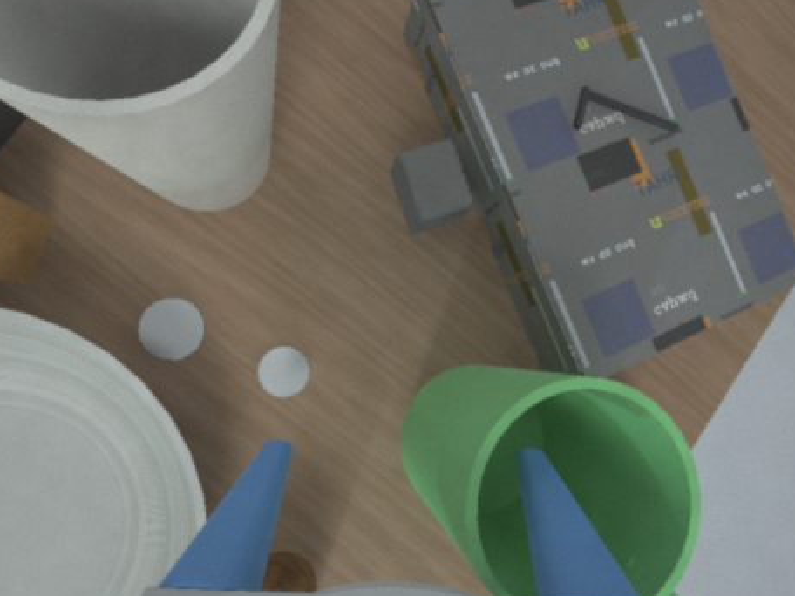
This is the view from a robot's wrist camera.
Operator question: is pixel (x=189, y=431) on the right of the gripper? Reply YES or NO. NO
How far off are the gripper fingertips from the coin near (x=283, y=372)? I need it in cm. approx. 7.9 centimetres
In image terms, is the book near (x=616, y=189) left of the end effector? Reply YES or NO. NO
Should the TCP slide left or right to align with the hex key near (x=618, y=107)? right
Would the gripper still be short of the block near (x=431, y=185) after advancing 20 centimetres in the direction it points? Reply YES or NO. NO
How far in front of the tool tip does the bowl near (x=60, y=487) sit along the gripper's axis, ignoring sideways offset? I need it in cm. approx. 1.4 centimetres
